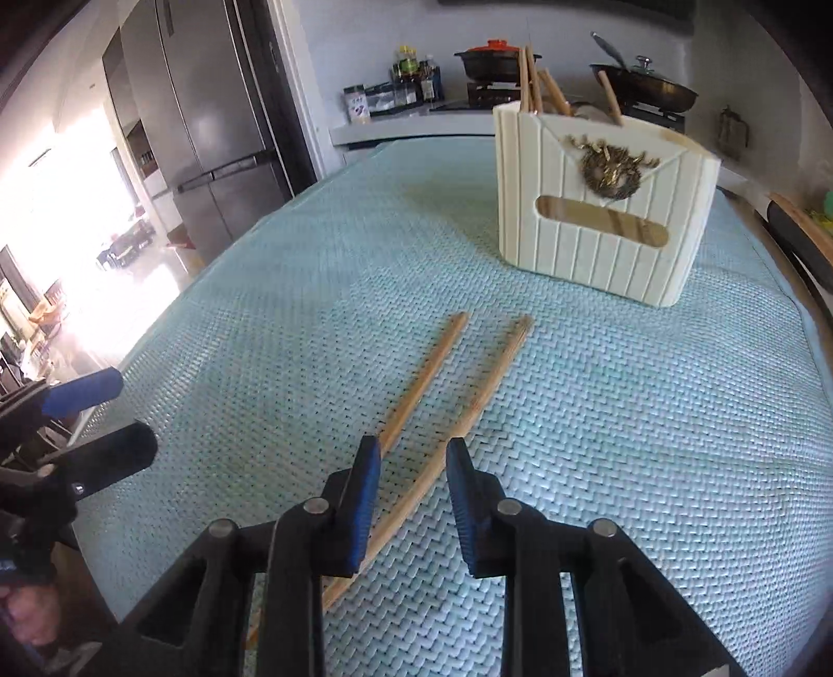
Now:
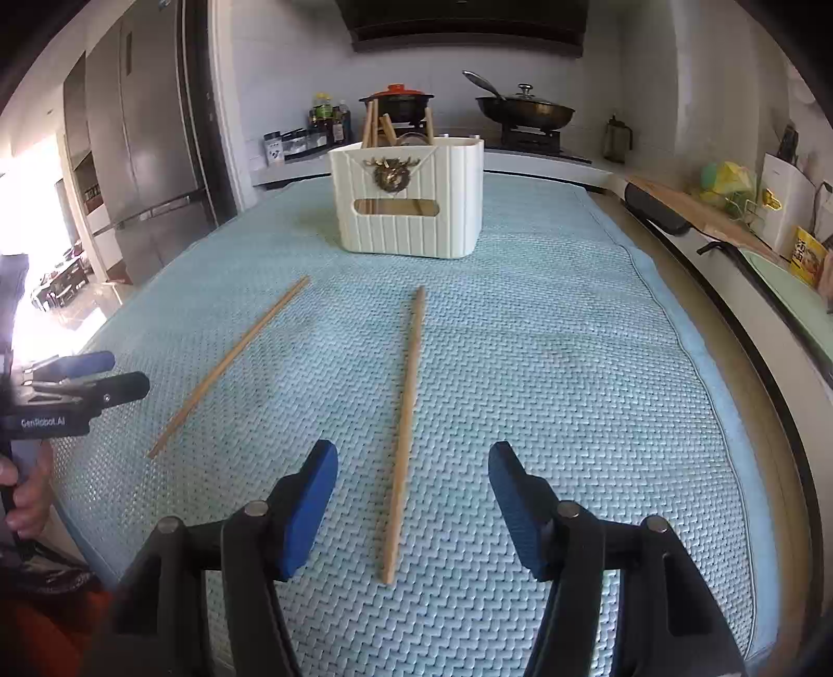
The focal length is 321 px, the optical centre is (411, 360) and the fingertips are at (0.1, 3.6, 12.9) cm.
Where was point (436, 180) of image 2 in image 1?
[674, 197]
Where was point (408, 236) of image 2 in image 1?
[612, 266]
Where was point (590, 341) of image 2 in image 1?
[794, 472]
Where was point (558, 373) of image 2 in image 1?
[772, 527]
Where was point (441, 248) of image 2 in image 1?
[652, 292]
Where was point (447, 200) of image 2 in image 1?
[682, 230]
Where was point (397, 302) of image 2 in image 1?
[618, 394]
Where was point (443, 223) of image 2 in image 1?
[667, 259]
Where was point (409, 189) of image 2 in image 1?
[634, 200]
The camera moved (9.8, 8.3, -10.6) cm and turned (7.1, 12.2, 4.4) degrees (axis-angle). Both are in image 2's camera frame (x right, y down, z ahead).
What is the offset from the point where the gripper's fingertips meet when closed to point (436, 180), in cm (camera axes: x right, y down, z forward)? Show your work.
Same point in image 1: (674, 197)
Lens distortion: too large to triangulate
Depth ≈ 27.4 cm
Right of the camera ≈ 2.4 cm
Down from the camera ≈ -17.4 cm
Offset = (right, down, depth) − fingertips = (2.4, -17.4, 27.4) − (0.1, 3.6, 12.9) = (2.3, -21.0, 14.5) cm
Is that point where the fingertips would close? no
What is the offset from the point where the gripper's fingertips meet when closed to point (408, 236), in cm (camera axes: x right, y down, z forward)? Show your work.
Same point in image 1: (612, 266)
Lens distortion: too large to triangulate
Depth ≈ 32.6 cm
Right of the camera ≈ -0.3 cm
Down from the camera ≈ -13.3 cm
Offset = (right, down, depth) − fingertips = (-0.3, -13.3, 32.6) − (0.1, 3.6, 12.9) = (-0.4, -16.9, 19.7) cm
Is that point where the fingertips would close? no
